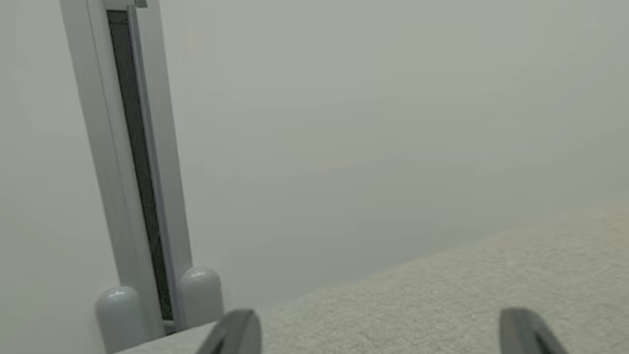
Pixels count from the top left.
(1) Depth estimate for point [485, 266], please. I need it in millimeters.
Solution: Approx. 309 millimetres.
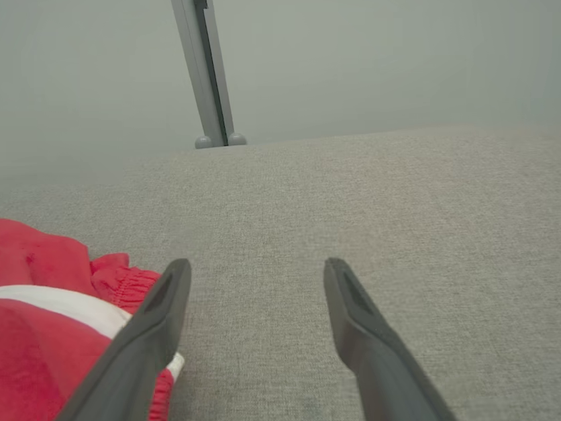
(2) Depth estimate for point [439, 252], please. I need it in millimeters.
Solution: Approx. 232 millimetres.
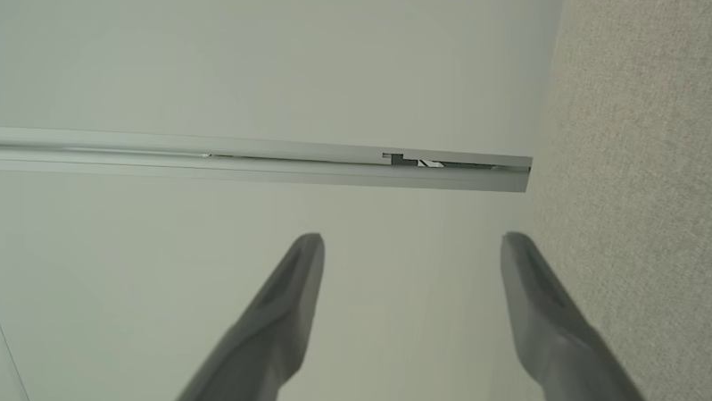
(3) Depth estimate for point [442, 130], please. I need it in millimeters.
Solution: Approx. 722 millimetres.
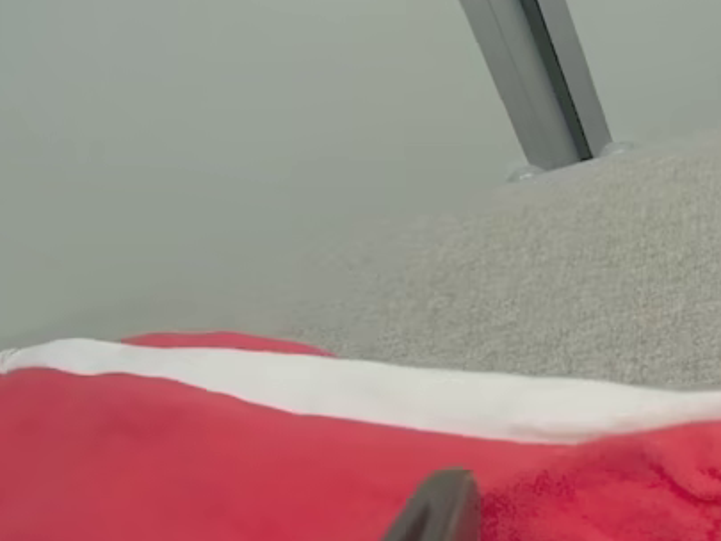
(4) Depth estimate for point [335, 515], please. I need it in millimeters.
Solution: Approx. 166 millimetres.
